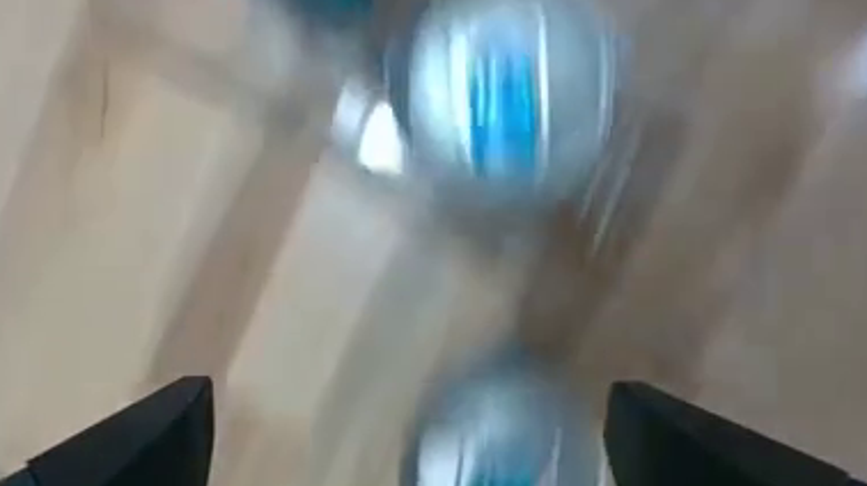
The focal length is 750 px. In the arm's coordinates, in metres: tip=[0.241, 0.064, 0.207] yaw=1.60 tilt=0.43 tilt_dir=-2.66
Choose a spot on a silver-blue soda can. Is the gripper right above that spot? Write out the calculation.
Silver-blue soda can: at (503, 85)
Going straight down, the gripper lands at: (469, 354)
Gap right in the picture ≈ 0.014 m
Gap up in the picture ≈ 0.067 m
Picture right, in the arm's axes = (cos(yaw), sin(yaw)) = (cos(1.60), sin(1.60)) = (-0.029, 1.000)
Picture up, in the arm's axes = (-sin(yaw), cos(yaw)) = (-1.000, -0.029)
Move = gap right * picture right + gap up * picture up = 0.014 * (-0.029, 1.000) + 0.067 * (-1.000, -0.029) = (-0.067, 0.012) m
New position = tip + move = (0.241, 0.064) + (-0.067, 0.012) = (0.174, 0.076) m
Length of the move = sqrt((-0.067)^2 + 0.012^2) = 0.068 m
Lined up (within 0.02 m)? 0.068 >= 0.02, so no
